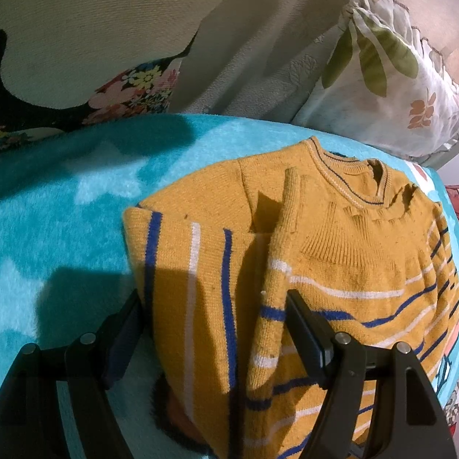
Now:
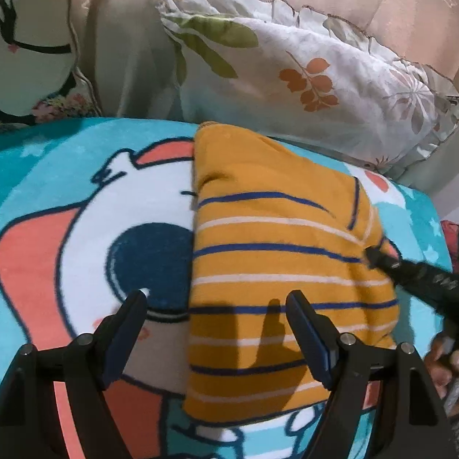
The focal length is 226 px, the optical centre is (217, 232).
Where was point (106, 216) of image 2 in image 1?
hidden
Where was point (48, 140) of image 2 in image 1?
[133, 158]
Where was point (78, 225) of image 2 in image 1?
hidden
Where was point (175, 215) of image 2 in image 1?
hidden
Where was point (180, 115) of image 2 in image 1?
[290, 116]
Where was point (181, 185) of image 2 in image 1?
hidden
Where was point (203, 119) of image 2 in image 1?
[322, 126]
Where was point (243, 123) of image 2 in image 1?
[359, 133]
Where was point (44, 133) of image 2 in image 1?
[112, 145]
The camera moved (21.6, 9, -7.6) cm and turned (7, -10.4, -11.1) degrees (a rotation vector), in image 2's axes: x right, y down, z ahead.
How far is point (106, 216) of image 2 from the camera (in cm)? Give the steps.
Same point in image 1: hidden, so can't triangulate
Estimated depth ≈ 20.4 cm
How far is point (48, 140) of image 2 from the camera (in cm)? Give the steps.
Same point in image 1: (133, 158)
Lens distortion: too large to triangulate
Estimated depth ≈ 23.3 cm
